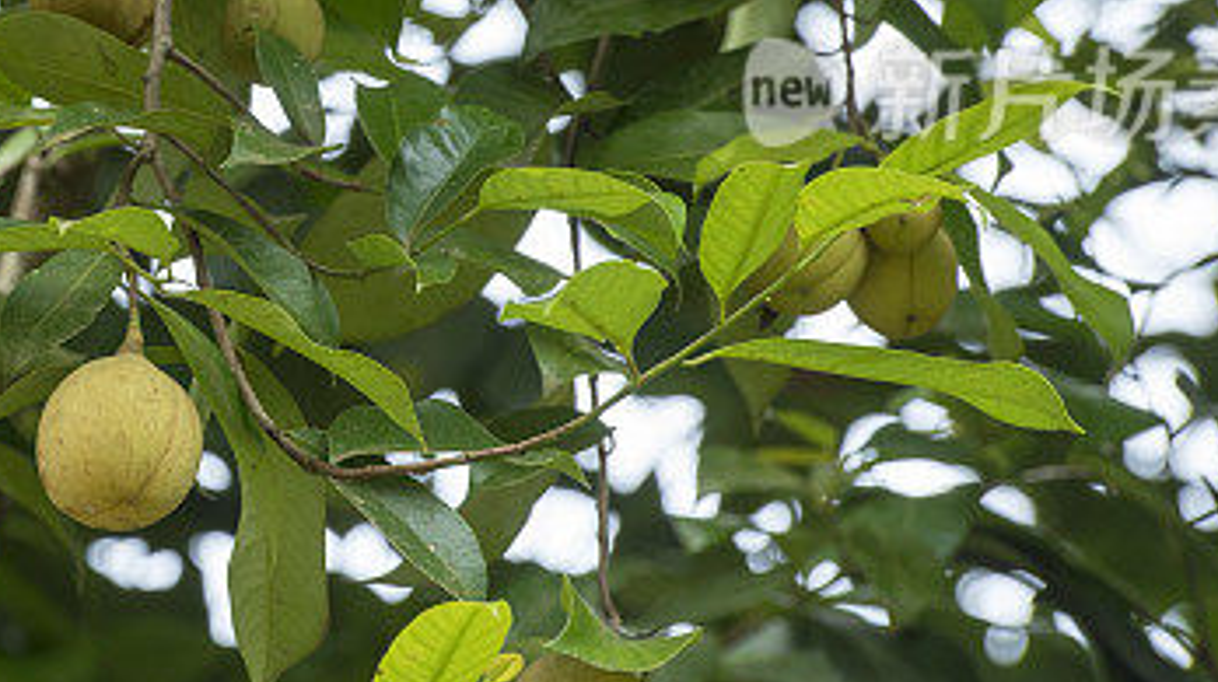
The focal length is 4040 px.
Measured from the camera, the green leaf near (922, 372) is 1.3 m away.
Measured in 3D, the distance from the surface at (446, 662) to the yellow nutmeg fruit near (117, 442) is 0.2 m.
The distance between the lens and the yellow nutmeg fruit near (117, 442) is 1.3 m.
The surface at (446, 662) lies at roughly 1.2 m from the camera.
